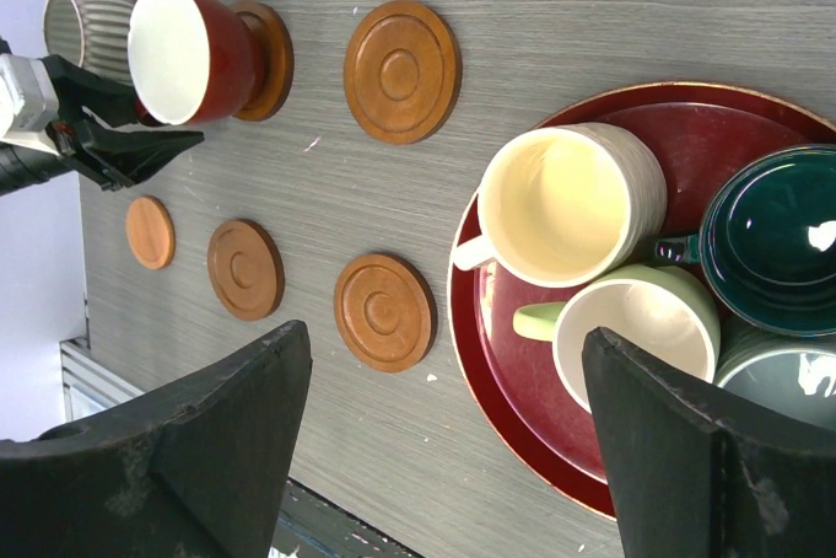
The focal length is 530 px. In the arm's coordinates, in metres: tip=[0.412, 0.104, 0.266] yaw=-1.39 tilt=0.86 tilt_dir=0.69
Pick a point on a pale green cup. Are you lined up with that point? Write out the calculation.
Pale green cup: at (645, 300)
Going straight down, the gripper lands at: (595, 262)
Error right in the picture ≈ 0.028 m
Error up in the picture ≈ -0.017 m
Picture right, in the arm's axes = (cos(yaw), sin(yaw)) = (cos(-1.39), sin(-1.39)) = (0.180, -0.984)
Picture up, in the arm's axes = (-sin(yaw), cos(yaw)) = (0.984, 0.180)
Move = error right × picture right + error up × picture up = 0.028 × (0.180, -0.984) + (-0.017) × (0.984, 0.180) = (-0.012, -0.031) m
Goal = tip + move = (0.412, 0.104) + (-0.012, -0.031) = (0.400, 0.073) m
Distance to move = √((-0.012)² + (-0.031)²) = 0.033 m
Lined up (within 0.02 m)? 0.033 ≥ 0.02, so no
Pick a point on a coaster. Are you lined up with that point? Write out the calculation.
Coaster: at (403, 65)
Going straight down, the gripper lands at: (595, 262)
Error right in the picture ≈ -0.178 m
Error up in the picture ≈ 0.136 m
Picture right, in the arm's axes = (cos(yaw), sin(yaw)) = (cos(-1.39), sin(-1.39)) = (0.180, -0.984)
Picture up, in the arm's axes = (-sin(yaw), cos(yaw)) = (0.984, 0.180)
Move = error right × picture right + error up × picture up = -0.178 × (0.180, -0.984) + 0.136 × (0.984, 0.180) = (0.102, 0.200) m
Goal = tip + move = (0.412, 0.104) + (0.102, 0.200) = (0.514, 0.304) m
Distance to move = √(0.102² + 0.200²) = 0.225 m
Lined up (within 0.02 m)? 0.225 ≥ 0.02, so no
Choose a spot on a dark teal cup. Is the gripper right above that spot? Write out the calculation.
Dark teal cup: at (808, 247)
Going straight down, the gripper lands at: (595, 262)
Error right in the picture ≈ 0.105 m
Error up in the picture ≈ 0.006 m
Picture right, in the arm's axes = (cos(yaw), sin(yaw)) = (cos(-1.39), sin(-1.39)) = (0.180, -0.984)
Picture up, in the arm's axes = (-sin(yaw), cos(yaw)) = (0.984, 0.180)
Move = error right × picture right + error up × picture up = 0.105 × (0.180, -0.984) + 0.006 × (0.984, 0.180) = (0.025, -0.102) m
Goal = tip + move = (0.412, 0.104) + (0.025, -0.102) = (0.437, 0.002) m
Distance to move = √(0.025² + (-0.102)²) = 0.105 m
Lined up (within 0.02 m)? 0.105 ≥ 0.02, so no
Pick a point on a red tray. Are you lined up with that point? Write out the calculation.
Red tray: at (710, 127)
Going straight down, the gripper lands at: (595, 262)
Error right in the picture ≈ 0.048 m
Error up in the picture ≈ 0.078 m
Picture right, in the arm's axes = (cos(yaw), sin(yaw)) = (cos(-1.39), sin(-1.39)) = (0.180, -0.984)
Picture up, in the arm's axes = (-sin(yaw), cos(yaw)) = (0.984, 0.180)
Move = error right × picture right + error up × picture up = 0.048 × (0.180, -0.984) + 0.078 × (0.984, 0.180) = (0.085, -0.033) m
Goal = tip + move = (0.412, 0.104) + (0.085, -0.033) = (0.497, 0.071) m
Distance to move = √(0.085² + (-0.033)²) = 0.091 m
Lined up (within 0.02 m)? 0.091 ≥ 0.02, so no
